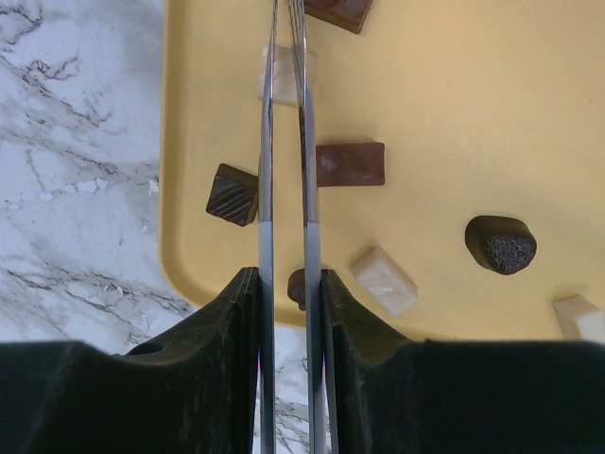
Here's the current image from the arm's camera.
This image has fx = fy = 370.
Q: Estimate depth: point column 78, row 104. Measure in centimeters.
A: About 20.3cm.
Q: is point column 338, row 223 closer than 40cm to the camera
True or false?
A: True.
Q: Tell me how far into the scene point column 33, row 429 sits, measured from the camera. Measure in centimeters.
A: About 3.0cm.
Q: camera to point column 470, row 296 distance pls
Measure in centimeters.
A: About 21.5cm.
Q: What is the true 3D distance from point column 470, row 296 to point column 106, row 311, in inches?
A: About 9.2in.
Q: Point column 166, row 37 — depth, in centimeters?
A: About 17.7cm.
